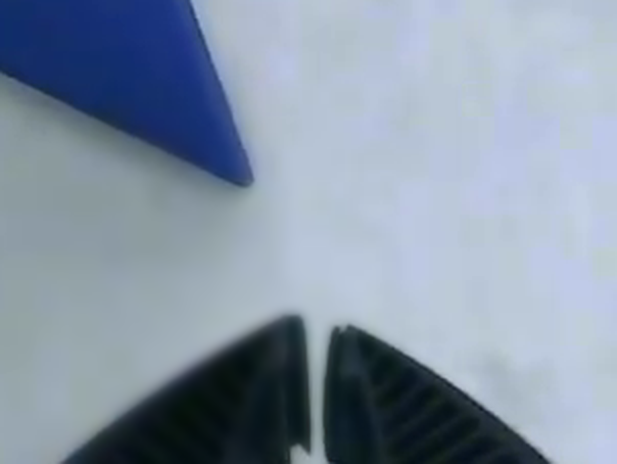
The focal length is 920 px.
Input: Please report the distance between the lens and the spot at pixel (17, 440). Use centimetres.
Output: Roughly 16.7 cm.
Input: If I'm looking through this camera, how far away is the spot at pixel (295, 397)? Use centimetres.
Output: Estimated at 12.6 cm.
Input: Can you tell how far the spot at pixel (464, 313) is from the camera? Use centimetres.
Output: Estimated at 15.2 cm.
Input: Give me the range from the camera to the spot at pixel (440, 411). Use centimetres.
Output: I'd estimate 10.9 cm.
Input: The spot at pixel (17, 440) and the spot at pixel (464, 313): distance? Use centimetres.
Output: About 8.2 cm apart.
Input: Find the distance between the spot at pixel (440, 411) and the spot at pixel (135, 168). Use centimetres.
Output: My estimate is 6.8 cm.
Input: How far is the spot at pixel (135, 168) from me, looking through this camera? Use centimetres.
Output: 15.0 cm from the camera.
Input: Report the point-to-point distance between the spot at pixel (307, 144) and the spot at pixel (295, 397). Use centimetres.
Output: About 4.2 cm apart.
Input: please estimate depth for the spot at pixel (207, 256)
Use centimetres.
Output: It's about 15.4 cm away.
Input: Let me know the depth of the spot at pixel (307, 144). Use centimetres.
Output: Maybe 14.7 cm.
